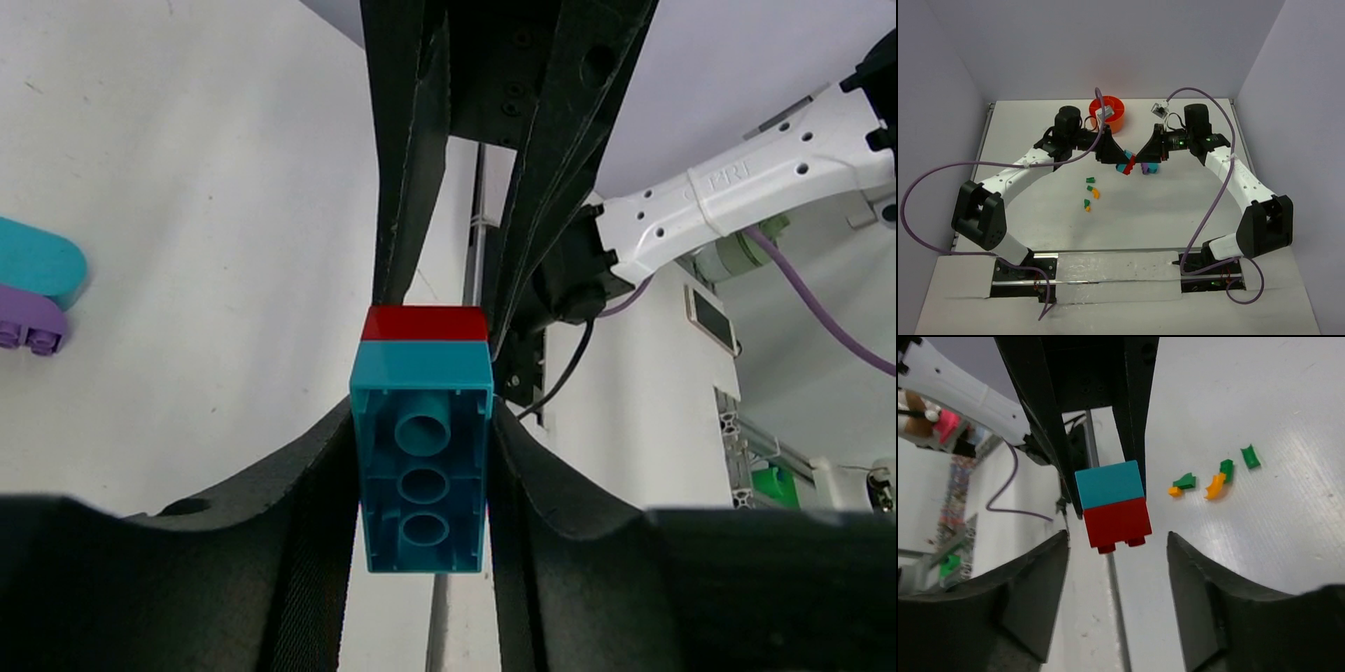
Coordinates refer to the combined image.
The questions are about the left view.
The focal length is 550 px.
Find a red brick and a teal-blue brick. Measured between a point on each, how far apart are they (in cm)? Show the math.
Red brick: at (424, 327), depth ≈ 13.6 cm
Teal-blue brick: at (421, 477), depth ≈ 12.9 cm
Offset in the image plane ≈ 3.6 cm
Depth offset = 13.6 − 12.9 = 0.7 cm
Distance = √(offset in the image plane² + depth offset²) = √(3.6² + 0.7²) = 3.7 cm
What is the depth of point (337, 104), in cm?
53.6
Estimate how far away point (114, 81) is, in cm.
39.3
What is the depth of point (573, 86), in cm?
12.4
